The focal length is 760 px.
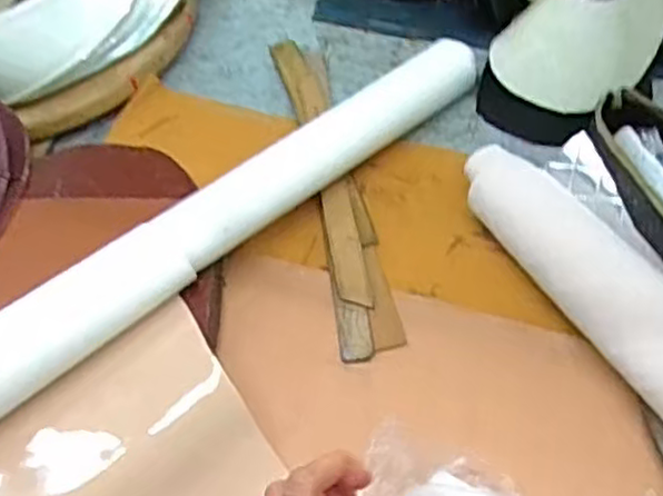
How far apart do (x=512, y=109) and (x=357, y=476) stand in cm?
36.6

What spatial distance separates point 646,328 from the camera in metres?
0.468

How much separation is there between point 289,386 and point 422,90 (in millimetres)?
271

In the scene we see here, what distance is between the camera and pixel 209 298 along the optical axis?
526 mm

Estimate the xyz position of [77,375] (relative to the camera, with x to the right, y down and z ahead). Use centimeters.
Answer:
(-16.2, 8.2, 48.5)

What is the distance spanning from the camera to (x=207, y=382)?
0.477 meters

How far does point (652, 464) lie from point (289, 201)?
1.001 ft

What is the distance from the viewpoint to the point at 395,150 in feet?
2.043

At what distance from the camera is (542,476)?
0.476 m

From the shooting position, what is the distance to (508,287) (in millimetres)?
542

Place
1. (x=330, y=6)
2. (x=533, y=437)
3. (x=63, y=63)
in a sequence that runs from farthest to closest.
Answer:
(x=330, y=6) > (x=63, y=63) > (x=533, y=437)

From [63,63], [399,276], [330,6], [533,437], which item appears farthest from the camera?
[330,6]

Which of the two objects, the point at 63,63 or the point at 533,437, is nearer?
the point at 533,437

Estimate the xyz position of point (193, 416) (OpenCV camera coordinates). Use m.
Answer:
(-0.087, 0.105, 0.472)

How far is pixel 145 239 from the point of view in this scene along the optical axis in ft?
1.684

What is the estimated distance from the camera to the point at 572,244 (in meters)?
0.511

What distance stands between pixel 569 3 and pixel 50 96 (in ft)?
1.467

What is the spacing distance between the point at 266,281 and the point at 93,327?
0.422ft

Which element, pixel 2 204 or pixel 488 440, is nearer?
pixel 488 440

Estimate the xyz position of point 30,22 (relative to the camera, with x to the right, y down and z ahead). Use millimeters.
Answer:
(-258, -193, 667)

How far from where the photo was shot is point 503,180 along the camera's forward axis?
0.545m

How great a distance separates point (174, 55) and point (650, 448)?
51.6 cm
